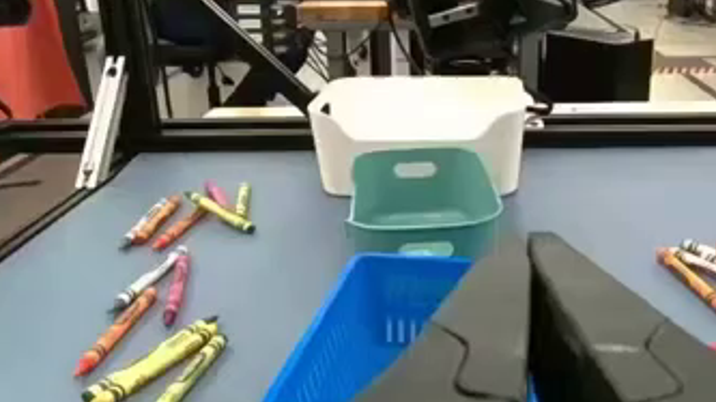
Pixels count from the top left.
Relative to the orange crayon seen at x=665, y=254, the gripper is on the left.
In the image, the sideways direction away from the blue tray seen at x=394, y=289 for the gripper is right.
